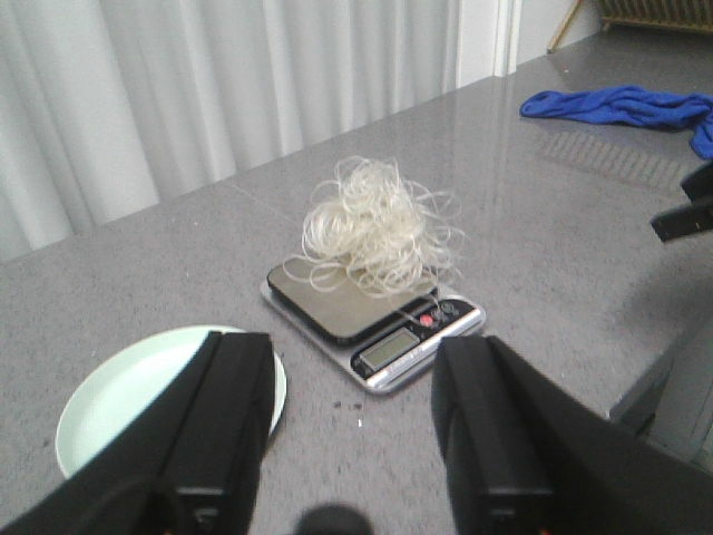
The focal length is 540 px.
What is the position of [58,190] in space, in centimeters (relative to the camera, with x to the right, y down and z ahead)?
(-40.3, -7.1, 74.3)

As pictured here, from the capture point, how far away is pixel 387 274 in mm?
559

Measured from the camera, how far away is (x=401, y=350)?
0.484 meters

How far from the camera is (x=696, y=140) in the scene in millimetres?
830

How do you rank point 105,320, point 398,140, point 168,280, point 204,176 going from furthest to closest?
point 398,140, point 204,176, point 168,280, point 105,320

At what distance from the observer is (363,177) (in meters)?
0.566

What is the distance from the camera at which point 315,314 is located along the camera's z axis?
511 mm

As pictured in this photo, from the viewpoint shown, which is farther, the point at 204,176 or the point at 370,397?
the point at 204,176

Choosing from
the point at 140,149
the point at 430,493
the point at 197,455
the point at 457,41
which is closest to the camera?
the point at 197,455

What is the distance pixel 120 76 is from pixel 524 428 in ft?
2.461

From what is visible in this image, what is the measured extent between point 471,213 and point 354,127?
0.378 meters

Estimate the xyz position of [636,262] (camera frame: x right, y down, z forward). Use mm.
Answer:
(307, 22, 606)

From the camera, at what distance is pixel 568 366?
1.591 ft

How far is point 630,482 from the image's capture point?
0.066 meters

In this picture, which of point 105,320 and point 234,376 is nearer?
point 234,376

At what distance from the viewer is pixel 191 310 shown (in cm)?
59.0

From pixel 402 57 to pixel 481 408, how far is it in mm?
1007

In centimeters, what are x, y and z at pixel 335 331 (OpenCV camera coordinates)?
(-1.9, 8.0, 49.0)

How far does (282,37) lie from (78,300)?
0.477m

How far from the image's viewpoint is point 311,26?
0.888m

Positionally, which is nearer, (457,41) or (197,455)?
(197,455)

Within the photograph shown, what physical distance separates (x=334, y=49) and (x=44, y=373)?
661mm

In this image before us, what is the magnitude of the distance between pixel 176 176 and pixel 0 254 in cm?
25.3
